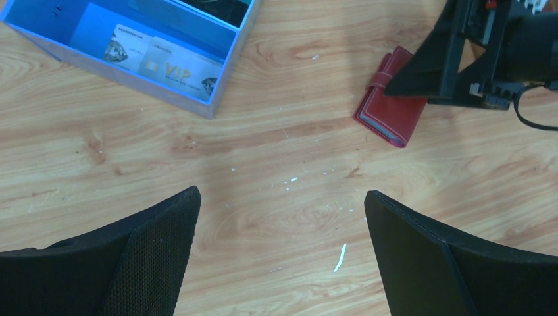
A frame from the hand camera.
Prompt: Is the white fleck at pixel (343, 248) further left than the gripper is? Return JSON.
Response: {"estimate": false}

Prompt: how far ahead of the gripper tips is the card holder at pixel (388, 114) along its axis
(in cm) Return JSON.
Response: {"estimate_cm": 17.6}

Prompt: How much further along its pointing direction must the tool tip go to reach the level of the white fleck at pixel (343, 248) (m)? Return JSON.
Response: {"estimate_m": 0.055}

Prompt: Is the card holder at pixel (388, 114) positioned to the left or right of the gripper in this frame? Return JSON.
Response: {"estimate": "right"}

